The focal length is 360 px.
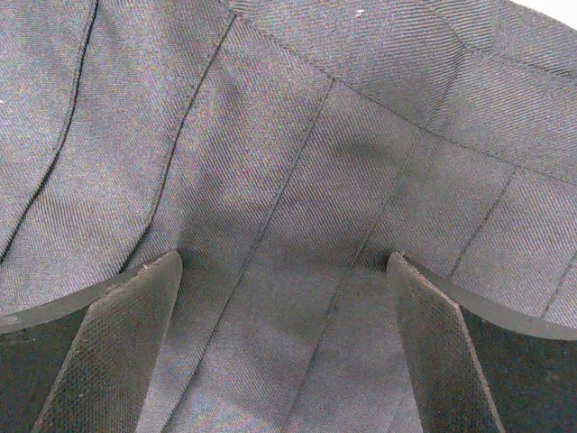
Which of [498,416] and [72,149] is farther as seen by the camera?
[72,149]

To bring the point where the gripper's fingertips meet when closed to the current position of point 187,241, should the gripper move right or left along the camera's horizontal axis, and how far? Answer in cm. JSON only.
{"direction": "left", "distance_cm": 3.9}

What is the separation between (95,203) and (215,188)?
50 mm

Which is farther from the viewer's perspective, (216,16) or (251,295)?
(251,295)

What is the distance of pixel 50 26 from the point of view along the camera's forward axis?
126mm

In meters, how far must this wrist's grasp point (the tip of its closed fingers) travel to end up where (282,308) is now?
0.024

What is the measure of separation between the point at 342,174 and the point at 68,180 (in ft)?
0.357

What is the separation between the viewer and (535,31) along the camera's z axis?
12.8cm

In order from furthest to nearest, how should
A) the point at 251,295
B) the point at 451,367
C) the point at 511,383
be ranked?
1. the point at 251,295
2. the point at 451,367
3. the point at 511,383

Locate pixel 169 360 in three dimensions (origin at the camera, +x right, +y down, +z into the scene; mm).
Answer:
(-57, 65, 157)

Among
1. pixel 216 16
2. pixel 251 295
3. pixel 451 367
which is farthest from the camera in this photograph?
pixel 251 295

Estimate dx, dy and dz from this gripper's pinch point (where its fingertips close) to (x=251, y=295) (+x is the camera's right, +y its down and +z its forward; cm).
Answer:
(-1.4, 1.6, 0.5)

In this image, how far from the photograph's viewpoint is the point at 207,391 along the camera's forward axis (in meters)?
0.163

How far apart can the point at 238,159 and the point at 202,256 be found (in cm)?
4.4

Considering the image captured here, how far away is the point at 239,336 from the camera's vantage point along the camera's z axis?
157 mm

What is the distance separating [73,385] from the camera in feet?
0.259

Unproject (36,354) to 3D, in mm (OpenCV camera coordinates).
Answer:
(-51, 27, 68)

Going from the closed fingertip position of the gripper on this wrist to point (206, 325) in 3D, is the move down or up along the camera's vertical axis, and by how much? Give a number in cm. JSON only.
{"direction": "down", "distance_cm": 3.0}

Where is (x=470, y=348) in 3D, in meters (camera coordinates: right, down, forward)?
(0.038, 0.030, 0.078)

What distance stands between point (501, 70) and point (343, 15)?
63 mm

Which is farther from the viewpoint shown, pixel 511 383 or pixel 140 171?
pixel 140 171

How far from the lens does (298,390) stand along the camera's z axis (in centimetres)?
16.4

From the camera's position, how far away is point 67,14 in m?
0.125

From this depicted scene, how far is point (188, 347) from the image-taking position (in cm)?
15.7

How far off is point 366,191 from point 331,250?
0.092ft

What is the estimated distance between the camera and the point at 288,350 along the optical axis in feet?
0.525

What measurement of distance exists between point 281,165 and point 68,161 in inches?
3.36
